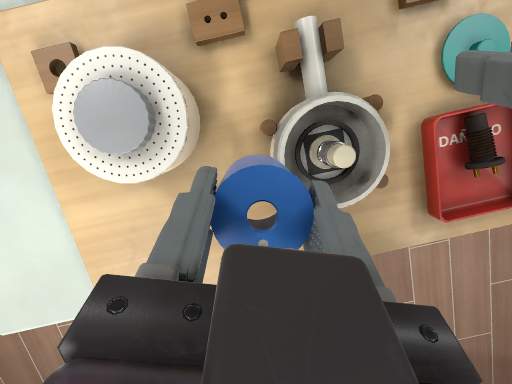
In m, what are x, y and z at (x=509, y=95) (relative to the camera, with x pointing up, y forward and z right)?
(0.062, 0.168, 0.162)

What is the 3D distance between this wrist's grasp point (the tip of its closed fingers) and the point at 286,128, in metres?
0.10

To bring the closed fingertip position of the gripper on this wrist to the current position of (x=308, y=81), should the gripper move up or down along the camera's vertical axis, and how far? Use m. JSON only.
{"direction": "up", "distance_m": 0.105}

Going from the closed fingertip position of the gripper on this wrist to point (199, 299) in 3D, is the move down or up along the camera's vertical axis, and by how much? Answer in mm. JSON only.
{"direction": "down", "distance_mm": 27}

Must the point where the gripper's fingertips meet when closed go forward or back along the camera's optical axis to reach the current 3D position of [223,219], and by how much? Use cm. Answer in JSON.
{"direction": "back", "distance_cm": 2.2}

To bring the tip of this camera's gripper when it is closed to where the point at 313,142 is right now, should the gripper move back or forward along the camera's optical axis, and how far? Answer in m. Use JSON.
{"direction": "forward", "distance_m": 0.106}

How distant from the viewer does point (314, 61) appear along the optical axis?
0.24 m

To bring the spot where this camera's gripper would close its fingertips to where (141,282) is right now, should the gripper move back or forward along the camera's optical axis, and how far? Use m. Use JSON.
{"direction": "back", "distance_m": 0.089}

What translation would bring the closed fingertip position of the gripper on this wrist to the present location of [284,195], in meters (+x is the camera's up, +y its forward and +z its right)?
(-0.001, -0.024, 0.011)

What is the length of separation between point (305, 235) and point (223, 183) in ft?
0.17

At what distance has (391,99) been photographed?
0.29 meters

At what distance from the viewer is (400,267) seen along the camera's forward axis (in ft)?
4.33

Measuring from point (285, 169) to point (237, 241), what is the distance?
0.148 feet

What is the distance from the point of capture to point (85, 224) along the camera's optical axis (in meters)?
0.31

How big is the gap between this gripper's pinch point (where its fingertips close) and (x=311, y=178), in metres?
0.12

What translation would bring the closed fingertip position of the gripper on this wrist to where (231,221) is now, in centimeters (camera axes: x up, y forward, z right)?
(-1.4, -2.2, -1.6)

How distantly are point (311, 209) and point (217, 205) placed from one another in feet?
0.16

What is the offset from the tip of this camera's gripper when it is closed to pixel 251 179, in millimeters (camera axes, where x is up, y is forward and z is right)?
(7, -26, -5)

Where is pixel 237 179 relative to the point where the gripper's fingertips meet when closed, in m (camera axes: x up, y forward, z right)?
(0.007, -0.027, -0.012)

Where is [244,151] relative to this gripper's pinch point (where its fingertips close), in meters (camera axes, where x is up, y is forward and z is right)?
(0.047, 0.139, -0.016)
